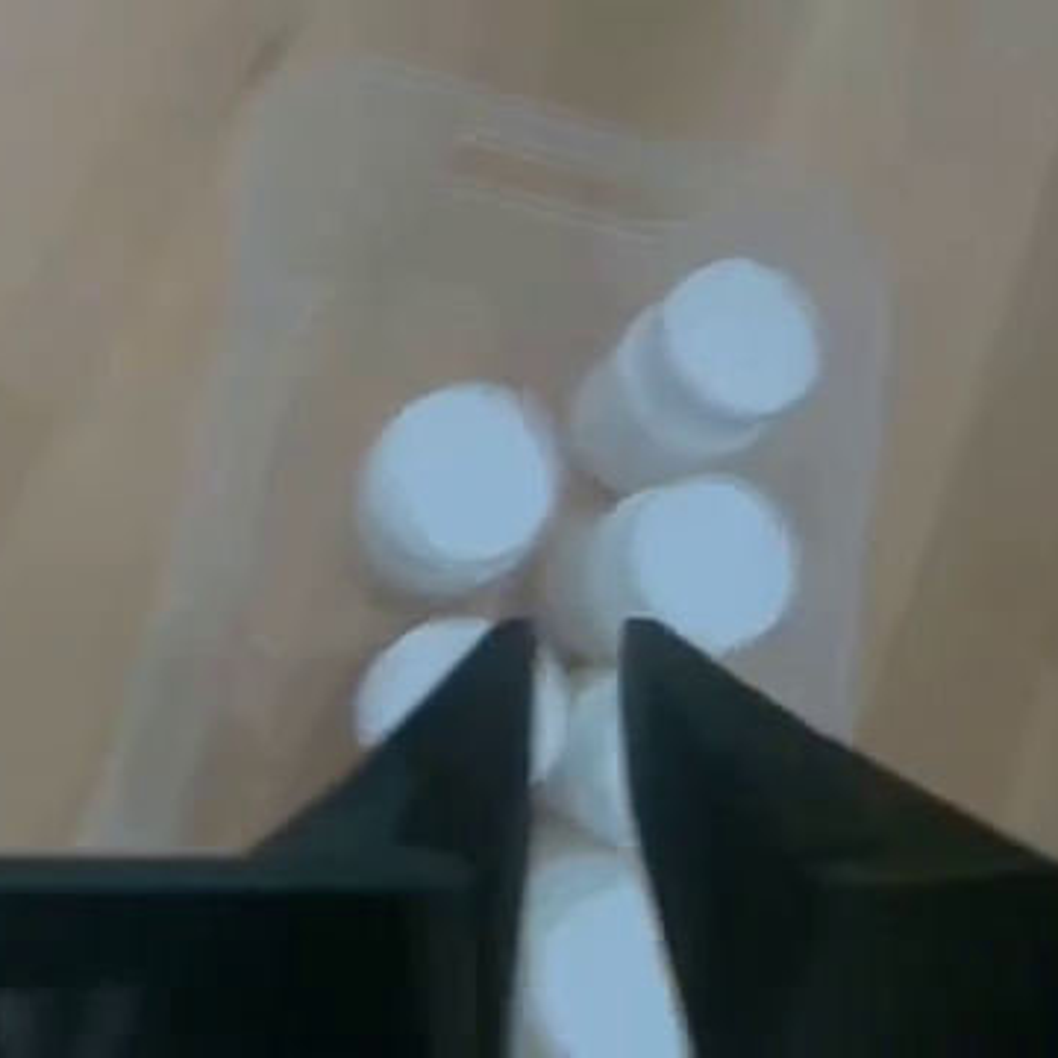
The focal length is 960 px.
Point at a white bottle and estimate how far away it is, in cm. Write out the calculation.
Pixel: (715, 365)
Edges: (635, 323), (753, 442)
Size in pixels = sqrt((753 - 635)**2 + (442 - 323)**2) = 168 px
True size ~ 3.6 cm
Distance from the camera = focal length * true size / size in pixels = 960 * 3.6 / 168 = 20.6 cm
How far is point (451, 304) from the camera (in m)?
0.27
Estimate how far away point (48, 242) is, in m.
0.25
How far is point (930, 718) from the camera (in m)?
0.27
